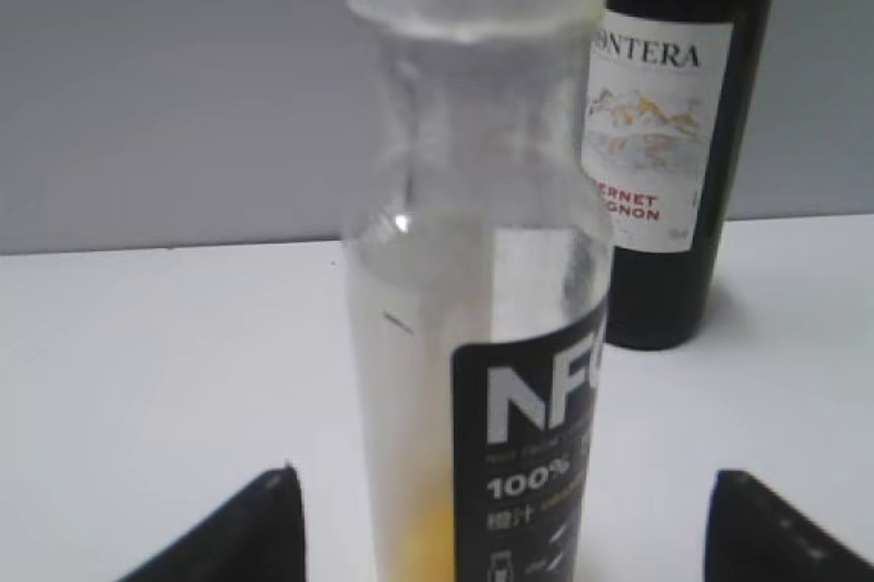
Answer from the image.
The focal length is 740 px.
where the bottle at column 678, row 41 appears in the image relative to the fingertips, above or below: Above.
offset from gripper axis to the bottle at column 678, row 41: 6.5 centimetres right; 7.3 centimetres up.
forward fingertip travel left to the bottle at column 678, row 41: 19.2 centimetres.
